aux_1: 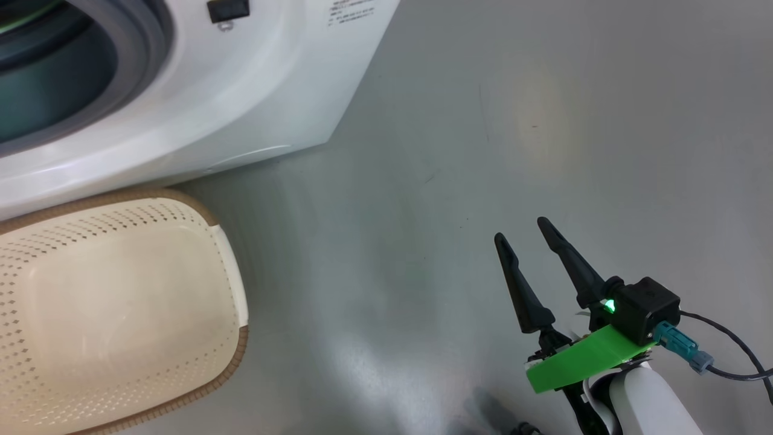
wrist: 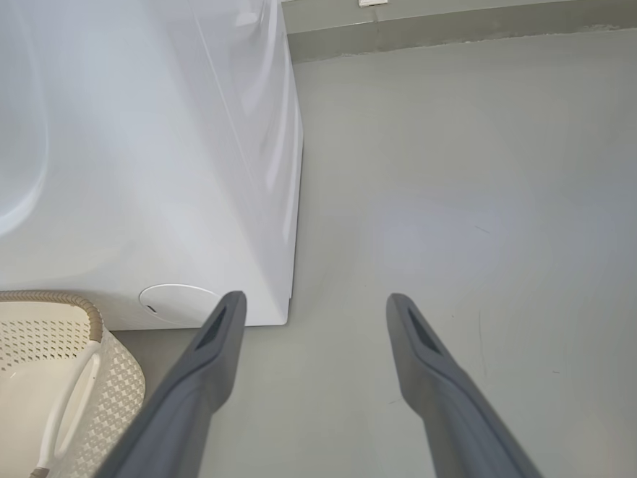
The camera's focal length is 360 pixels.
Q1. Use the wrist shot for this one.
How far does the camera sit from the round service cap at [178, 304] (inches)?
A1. ~14.5 inches

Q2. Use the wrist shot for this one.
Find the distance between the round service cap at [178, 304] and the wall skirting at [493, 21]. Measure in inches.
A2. ~33.2 inches

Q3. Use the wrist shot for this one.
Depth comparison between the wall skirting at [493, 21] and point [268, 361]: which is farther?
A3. The wall skirting at [493, 21]

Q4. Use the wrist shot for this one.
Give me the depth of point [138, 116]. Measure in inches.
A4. ~7.8 inches

